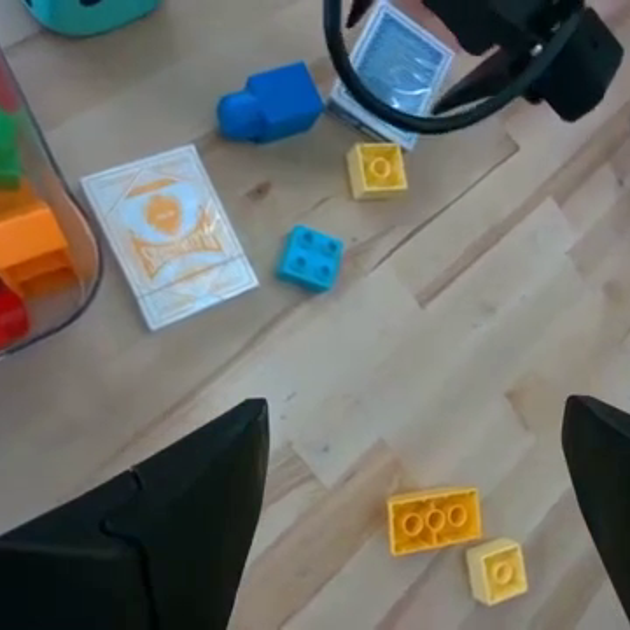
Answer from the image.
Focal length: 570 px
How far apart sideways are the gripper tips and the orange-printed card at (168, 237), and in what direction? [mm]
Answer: Left: 122 mm
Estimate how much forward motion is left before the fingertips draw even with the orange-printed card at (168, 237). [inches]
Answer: 8.5 in
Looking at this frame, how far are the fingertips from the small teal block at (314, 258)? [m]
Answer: 0.248 m
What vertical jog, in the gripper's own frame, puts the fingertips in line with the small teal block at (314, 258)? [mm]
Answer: Down: 27 mm
